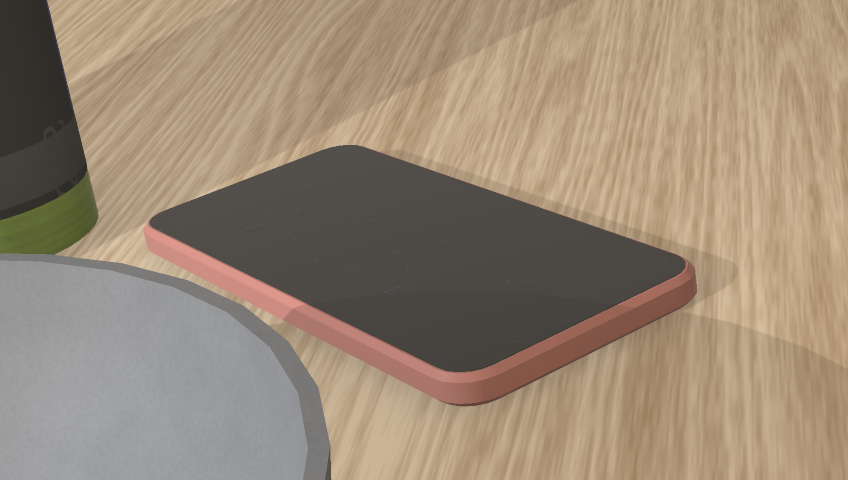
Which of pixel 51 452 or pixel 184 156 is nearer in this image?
pixel 51 452

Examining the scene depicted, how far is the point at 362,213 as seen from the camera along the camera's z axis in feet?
1.512

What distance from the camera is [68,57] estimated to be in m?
0.680

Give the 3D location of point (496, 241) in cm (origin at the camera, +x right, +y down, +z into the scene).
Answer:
(1.8, 0.0, 43.0)

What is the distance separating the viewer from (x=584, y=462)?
0.344 meters

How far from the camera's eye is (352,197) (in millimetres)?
473

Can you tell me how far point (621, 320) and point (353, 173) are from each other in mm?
126

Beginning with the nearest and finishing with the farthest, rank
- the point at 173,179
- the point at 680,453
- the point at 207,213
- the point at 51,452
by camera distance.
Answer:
1. the point at 51,452
2. the point at 680,453
3. the point at 207,213
4. the point at 173,179

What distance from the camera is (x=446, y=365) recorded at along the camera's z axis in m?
0.373

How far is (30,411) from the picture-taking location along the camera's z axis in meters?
0.317

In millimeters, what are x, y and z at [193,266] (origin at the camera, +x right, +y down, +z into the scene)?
(-60, 7, 456)

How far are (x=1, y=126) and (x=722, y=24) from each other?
0.249 meters

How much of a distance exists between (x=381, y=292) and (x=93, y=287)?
0.117 m

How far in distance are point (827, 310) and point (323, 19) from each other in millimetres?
330

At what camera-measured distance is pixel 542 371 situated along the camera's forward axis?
377 mm

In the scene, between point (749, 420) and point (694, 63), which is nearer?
point (749, 420)

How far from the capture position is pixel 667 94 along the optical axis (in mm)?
535

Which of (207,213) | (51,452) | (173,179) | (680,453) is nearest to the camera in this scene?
(51,452)

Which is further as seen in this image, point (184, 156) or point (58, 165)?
point (184, 156)

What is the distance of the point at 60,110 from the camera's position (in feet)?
1.602

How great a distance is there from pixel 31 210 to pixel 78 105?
14.3cm

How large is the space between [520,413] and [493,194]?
0.105 metres

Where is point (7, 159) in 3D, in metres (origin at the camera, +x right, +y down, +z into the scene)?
(-0.113, -0.022, 0.475)
